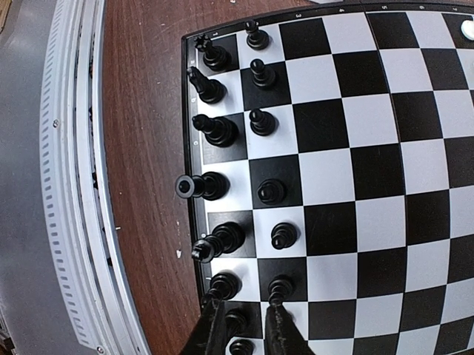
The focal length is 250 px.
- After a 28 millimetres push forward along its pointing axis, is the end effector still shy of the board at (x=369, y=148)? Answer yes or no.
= yes
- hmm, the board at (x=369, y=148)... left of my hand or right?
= right
